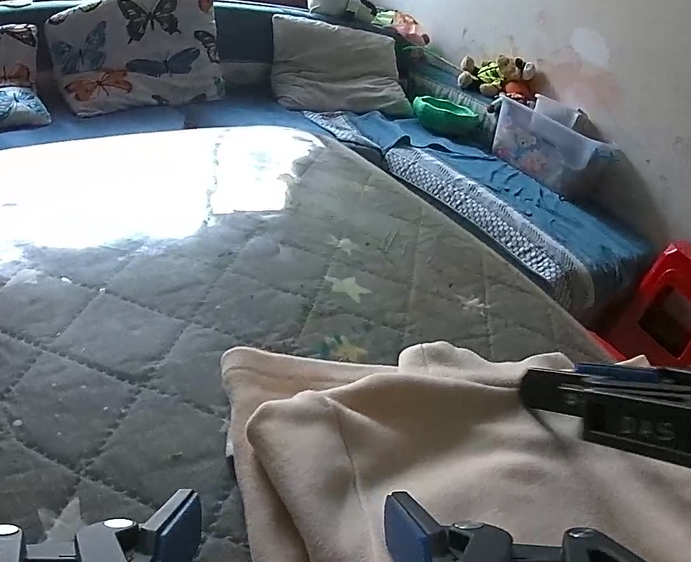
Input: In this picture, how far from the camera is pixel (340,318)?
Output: ~0.30 meters
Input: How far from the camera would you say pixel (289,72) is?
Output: ~2.01 meters
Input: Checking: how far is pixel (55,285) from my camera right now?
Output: ~0.26 meters
